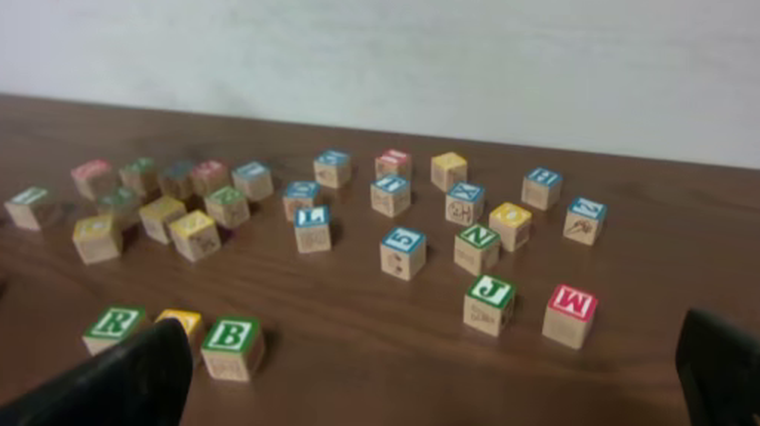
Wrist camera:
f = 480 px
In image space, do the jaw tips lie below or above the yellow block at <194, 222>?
below
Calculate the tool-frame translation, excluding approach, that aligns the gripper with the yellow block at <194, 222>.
left by 0.211 metres; down by 0.141 metres
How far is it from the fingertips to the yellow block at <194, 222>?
0.399 metres
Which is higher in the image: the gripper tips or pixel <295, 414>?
the gripper tips
